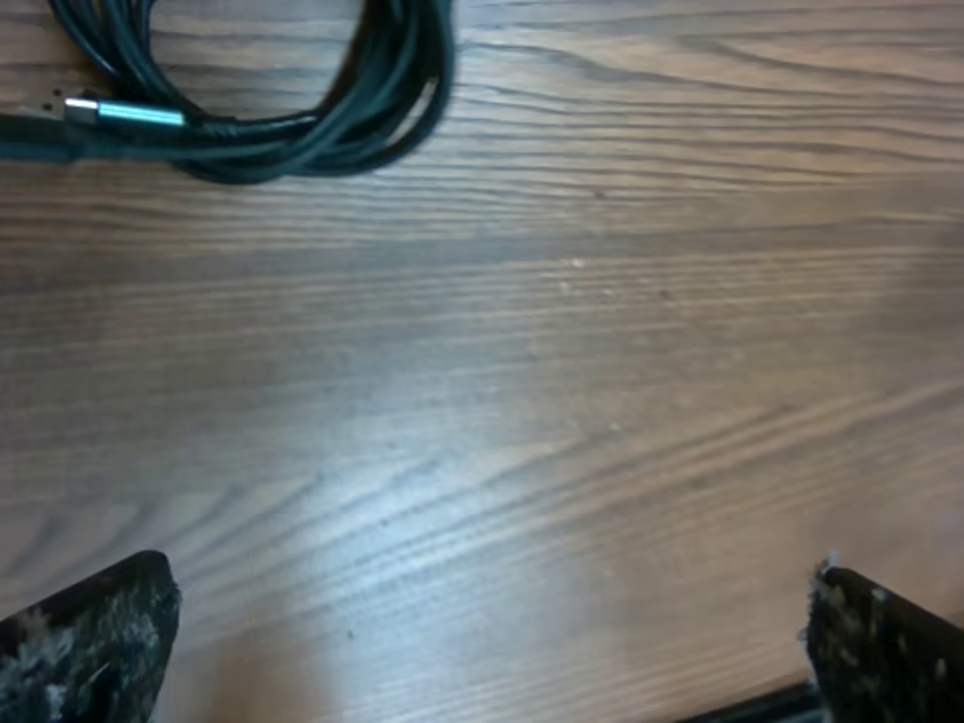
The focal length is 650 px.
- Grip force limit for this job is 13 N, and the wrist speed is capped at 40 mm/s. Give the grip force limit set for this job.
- The grip force limit is 13 N.
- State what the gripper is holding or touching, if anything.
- The gripper isn't visibly holding anything; its two fingers are apart with nothing between them.
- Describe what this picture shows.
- A looped dark cable with a shiny connector lies on a brown wood-grain surface, with two worn black gripper fingers at the lower corners.
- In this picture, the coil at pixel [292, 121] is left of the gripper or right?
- Left
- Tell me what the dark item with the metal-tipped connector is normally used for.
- It is a cable, normally used to connect devices to carry power or data.
